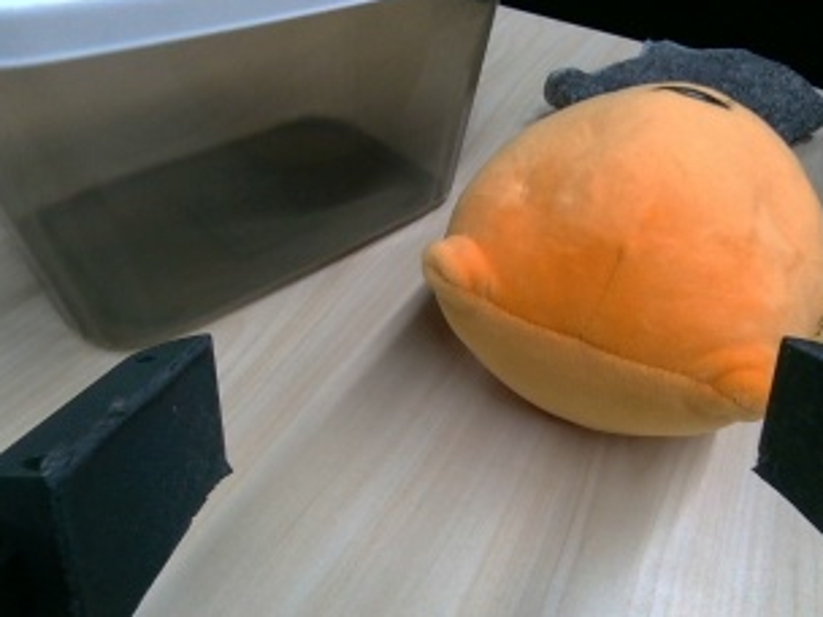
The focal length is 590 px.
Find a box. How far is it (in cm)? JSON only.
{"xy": [201, 136], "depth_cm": 18.1}
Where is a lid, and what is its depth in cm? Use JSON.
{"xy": [39, 36], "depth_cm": 13.2}
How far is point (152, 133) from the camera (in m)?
0.17
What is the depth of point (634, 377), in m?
0.16
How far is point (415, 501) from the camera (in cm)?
19.4
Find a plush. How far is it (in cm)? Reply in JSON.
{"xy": [626, 266], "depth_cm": 16.0}
